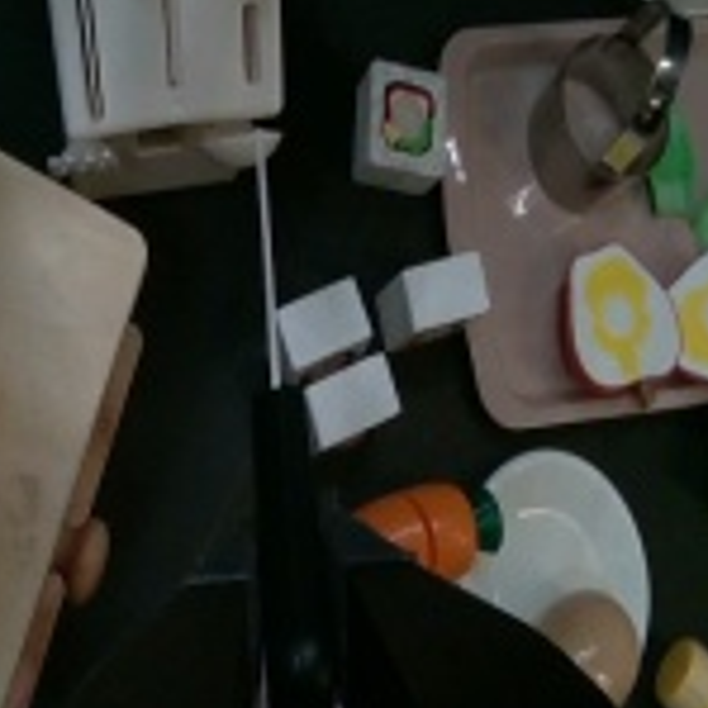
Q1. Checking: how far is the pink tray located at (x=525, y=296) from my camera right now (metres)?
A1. It's about 0.38 metres away.

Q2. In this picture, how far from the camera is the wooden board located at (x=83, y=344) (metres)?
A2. I'd say 0.20 metres.

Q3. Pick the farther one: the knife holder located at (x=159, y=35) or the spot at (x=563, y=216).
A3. Probably the spot at (x=563, y=216).

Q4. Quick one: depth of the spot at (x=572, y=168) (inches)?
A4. 15 inches or so.

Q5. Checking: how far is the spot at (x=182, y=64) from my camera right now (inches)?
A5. About 9 inches from the camera.

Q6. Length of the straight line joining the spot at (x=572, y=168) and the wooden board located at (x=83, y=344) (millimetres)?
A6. It comes to 255 millimetres.

